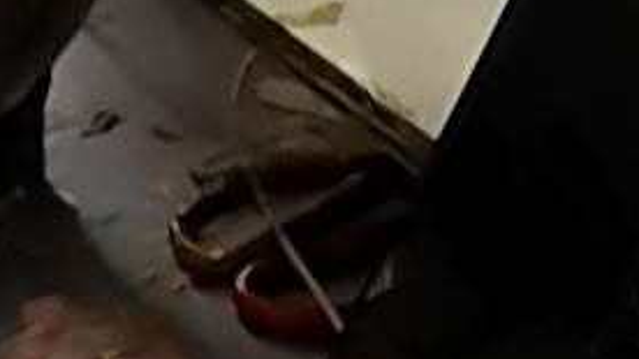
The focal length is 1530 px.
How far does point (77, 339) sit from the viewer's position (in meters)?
0.568

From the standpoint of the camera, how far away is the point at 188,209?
62.0 centimetres

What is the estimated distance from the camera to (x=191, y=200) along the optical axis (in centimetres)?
62.8

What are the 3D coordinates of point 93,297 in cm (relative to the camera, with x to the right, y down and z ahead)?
(-8.6, 4.5, 58.6)

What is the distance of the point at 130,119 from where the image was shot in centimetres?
68.3

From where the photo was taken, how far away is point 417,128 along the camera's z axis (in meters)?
0.452

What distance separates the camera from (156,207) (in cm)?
62.8

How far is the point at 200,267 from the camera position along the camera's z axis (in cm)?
59.6

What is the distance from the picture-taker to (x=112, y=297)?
0.587 meters

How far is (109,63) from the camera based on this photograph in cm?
71.6
